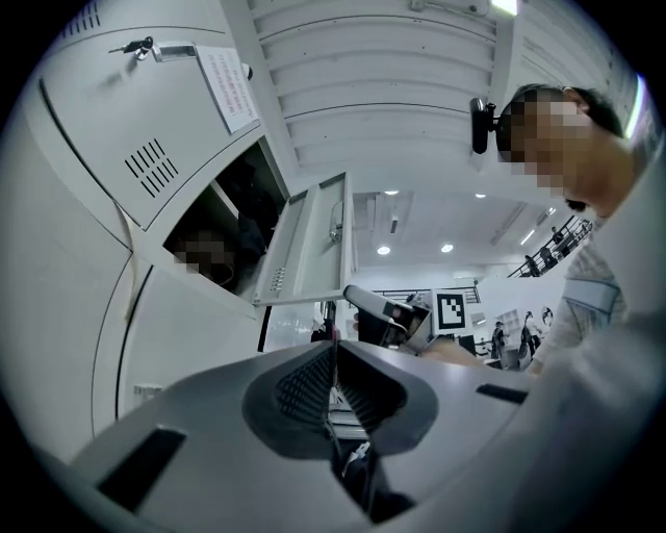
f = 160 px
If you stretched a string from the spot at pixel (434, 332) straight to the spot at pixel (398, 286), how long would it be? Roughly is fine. 6490 millimeters.
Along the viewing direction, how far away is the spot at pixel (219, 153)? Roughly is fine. 226 millimeters.
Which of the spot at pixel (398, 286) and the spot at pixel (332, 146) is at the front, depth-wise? The spot at pixel (332, 146).
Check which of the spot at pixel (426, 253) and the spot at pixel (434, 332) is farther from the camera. The spot at pixel (426, 253).
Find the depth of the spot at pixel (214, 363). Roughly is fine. 214 millimeters.
